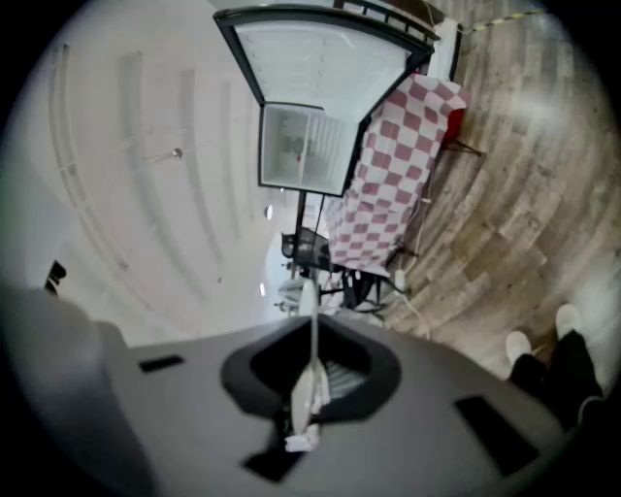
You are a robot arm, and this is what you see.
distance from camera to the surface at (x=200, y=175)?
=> 2744 millimeters
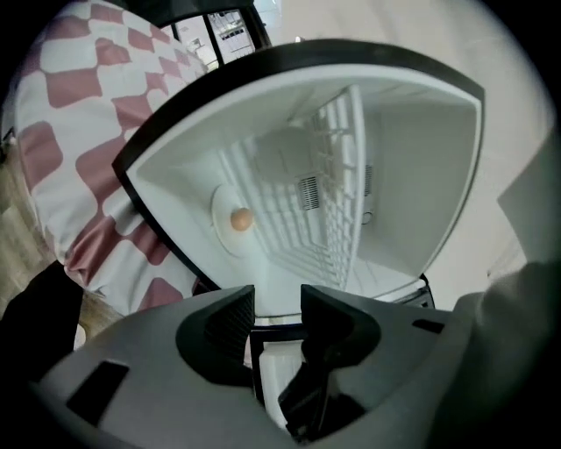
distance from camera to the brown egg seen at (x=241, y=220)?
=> 258 millimeters
